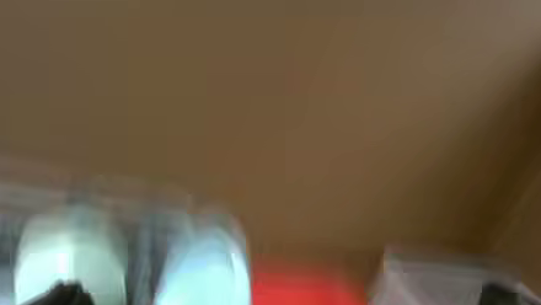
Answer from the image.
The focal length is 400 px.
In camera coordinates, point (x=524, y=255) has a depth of 97 cm.
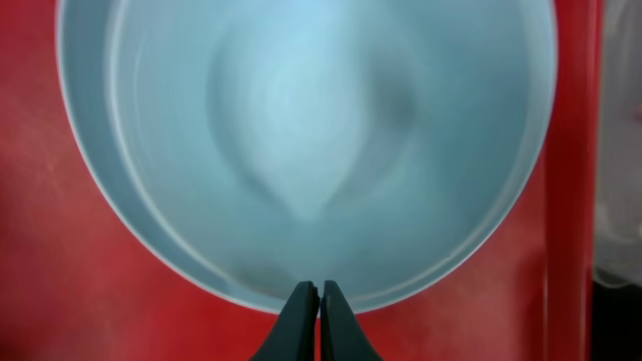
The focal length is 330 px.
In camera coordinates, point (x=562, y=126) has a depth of 16 cm.
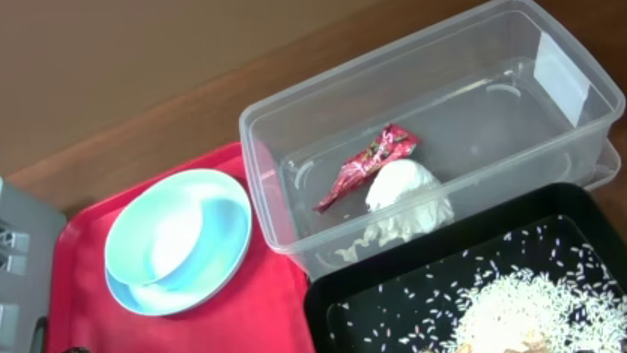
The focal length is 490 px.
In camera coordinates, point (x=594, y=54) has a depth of 54 cm.
